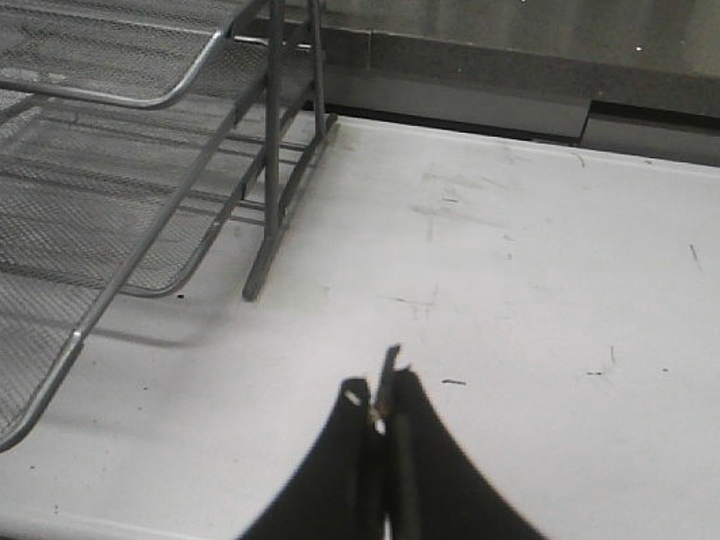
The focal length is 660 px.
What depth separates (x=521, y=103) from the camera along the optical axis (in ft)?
2.165

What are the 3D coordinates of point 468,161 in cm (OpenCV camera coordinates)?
(10.6, -10.6, 64.6)

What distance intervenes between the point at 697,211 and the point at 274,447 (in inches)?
17.46

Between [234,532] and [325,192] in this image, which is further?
[325,192]

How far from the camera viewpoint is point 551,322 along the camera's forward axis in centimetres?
48.1

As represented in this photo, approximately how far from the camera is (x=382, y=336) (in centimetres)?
46.0

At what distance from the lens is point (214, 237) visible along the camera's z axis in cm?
42.7

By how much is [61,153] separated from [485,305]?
38.8 cm

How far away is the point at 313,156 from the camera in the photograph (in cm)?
63.3

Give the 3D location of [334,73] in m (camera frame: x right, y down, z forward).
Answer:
(-0.025, -0.200, 0.672)

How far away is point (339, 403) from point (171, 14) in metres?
0.422

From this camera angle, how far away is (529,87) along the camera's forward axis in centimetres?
64.2

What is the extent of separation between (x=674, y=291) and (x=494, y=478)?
0.781 feet

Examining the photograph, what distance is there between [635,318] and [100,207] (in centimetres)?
42.2

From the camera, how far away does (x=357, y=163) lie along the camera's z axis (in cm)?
63.1

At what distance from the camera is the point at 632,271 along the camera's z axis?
1.748 feet

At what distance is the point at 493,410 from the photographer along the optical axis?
0.417 m

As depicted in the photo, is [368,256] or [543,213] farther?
[543,213]

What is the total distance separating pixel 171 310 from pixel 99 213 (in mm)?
127

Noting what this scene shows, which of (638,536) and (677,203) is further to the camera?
(677,203)

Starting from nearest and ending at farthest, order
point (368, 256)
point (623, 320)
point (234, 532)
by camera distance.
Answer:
point (234, 532) < point (623, 320) < point (368, 256)

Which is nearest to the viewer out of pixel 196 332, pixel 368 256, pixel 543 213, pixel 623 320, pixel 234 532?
pixel 234 532

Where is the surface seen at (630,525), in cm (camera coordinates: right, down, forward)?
(14.5, 13.7, 36.4)
